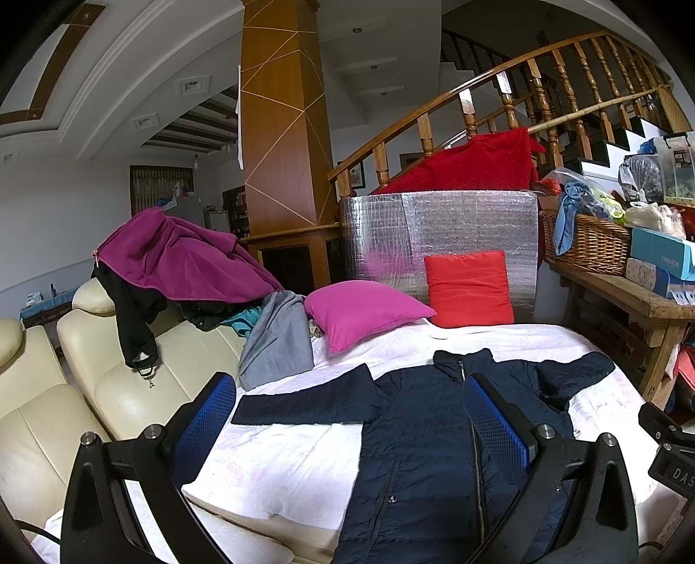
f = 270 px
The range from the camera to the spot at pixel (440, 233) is 120 cm.
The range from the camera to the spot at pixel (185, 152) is 351 cm.
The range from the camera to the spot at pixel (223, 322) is 82 cm.
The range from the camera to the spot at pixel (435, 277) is 118 cm.
